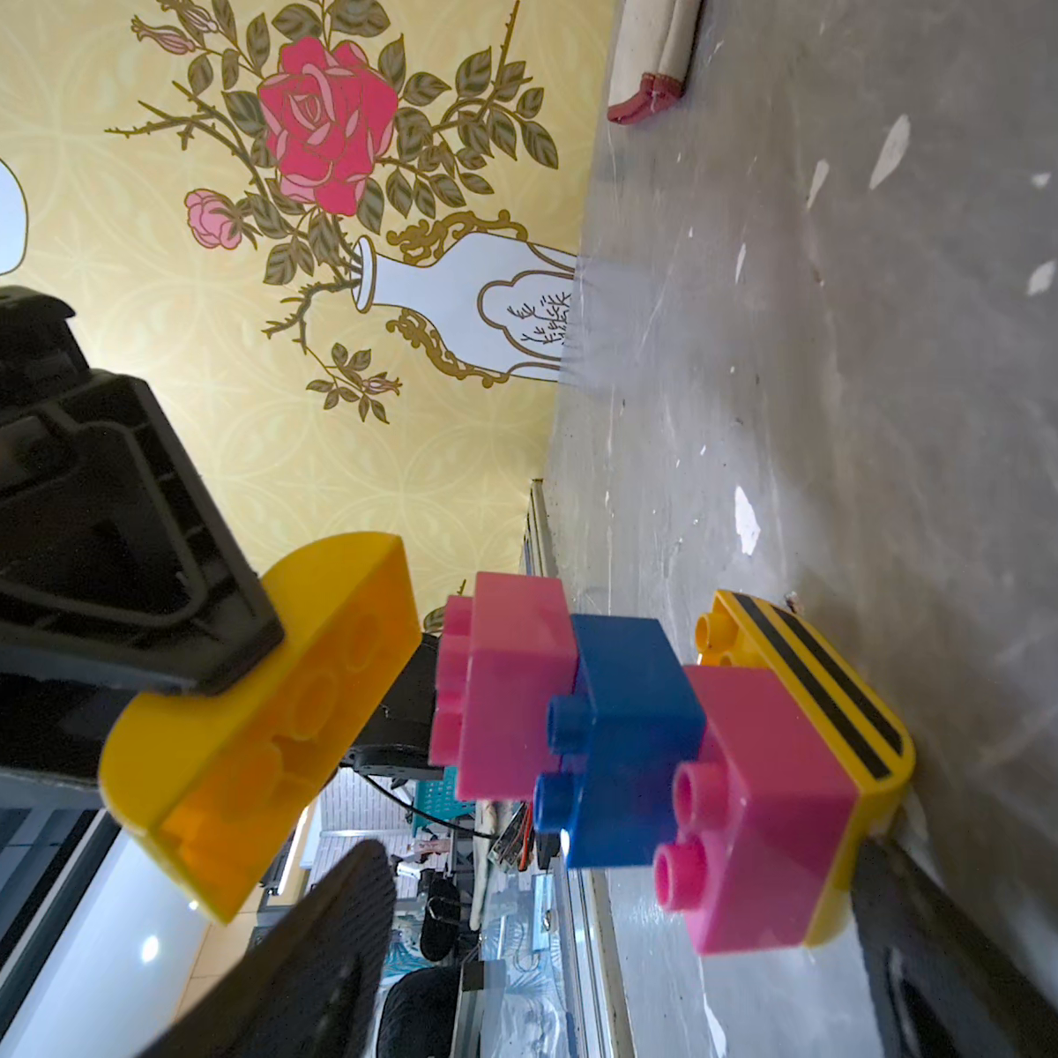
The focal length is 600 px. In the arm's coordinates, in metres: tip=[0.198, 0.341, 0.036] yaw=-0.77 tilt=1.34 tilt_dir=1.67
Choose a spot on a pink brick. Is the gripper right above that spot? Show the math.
Pink brick: at (766, 807)
Going straight down, the gripper lands at: (618, 871)
Offset right in the image: about 0.023 m
Offset up in the image: about 0.012 m
Image right, in the arm's axes = (cos(yaw), sin(yaw)) = (cos(-0.77), sin(-0.77)) = (0.718, -0.696)
Image up, in the arm's axes = (-sin(yaw), cos(yaw)) = (0.696, 0.718)
Move = offset right * image right + offset up * image up = 0.023 * (0.718, -0.696) + 0.012 * (0.696, 0.718) = (0.025, -0.007) m
New position = tip + move = (0.198, 0.341) + (0.025, -0.007) = (0.223, 0.334) m
Length of the move = sqrt(0.025^2 + (-0.007)^2) = 0.026 m
Lined up (within 0.02 m)? 0.026 >= 0.02, so no
